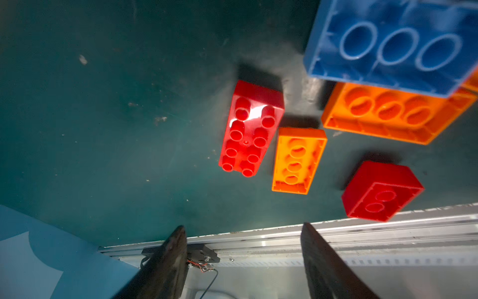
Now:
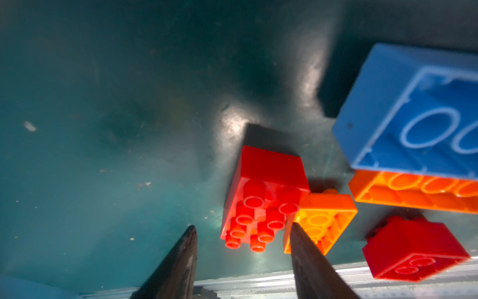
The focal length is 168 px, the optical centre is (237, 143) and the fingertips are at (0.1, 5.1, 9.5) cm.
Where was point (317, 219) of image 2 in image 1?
[297, 152]
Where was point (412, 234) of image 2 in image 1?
[377, 170]
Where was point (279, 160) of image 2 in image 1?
[265, 93]
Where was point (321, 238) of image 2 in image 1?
[304, 180]
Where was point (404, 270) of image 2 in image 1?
[372, 207]
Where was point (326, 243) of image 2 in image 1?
[307, 181]
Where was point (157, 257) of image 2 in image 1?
[166, 202]
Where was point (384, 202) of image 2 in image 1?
[347, 130]
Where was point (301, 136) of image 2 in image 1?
[283, 74]
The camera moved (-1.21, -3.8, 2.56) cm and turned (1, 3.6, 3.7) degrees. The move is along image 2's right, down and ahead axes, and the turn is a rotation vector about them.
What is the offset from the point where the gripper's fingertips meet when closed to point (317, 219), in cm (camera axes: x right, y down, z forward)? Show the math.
In image 1: (297, 152)
Lens distortion: small
Without the rotation = (297, 152) rotated by (-1, -3.6, -3.7) degrees = (286, 151)
Shift in y = 151 - 219 = -68 px
Pixels from centre = 151 - 143 = 8 px
Depth = (focal length * move down - pixels from centre * move ahead) / shift = (168 * (-3.8) - 8 * 2.56) / (-68) = (-638.4 - 20.48) / (-68) = -658.88 / (-68) = 9.7 cm
Right of the camera: about 4.6 cm
Down from the camera: about 4.1 cm
Offset = (right, down, depth) - fingertips = (4.6, 4.1, 9.7) - (0.1, 5.1, 9.5) = (4.5, -1.0, 0.2) cm
Between the fingers? maybe
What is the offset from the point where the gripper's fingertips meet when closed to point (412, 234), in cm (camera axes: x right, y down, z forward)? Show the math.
In image 1: (377, 170)
Lens distortion: small
Without the rotation = (377, 170) rotated by (-1, -3.6, -3.7) degrees = (362, 163)
Shift in y = 163 - 234 = -71 px
Pixels from centre = 163 - 143 = 20 px
Depth = (focal length * move down - pixels from centre * move ahead) / shift = (168 * (-3.8) - 20 * 2.56) / (-71) = (-638.4 - 51.2) / (-71) = -689.6 / (-71) = 9.7 cm
Right of the camera: about 10.1 cm
Down from the camera: about 4.9 cm
Offset = (right, down, depth) - fingertips = (10.1, 4.9, 9.7) - (0.1, 5.1, 9.5) = (10.0, -0.2, 0.2) cm
Between the fingers? no
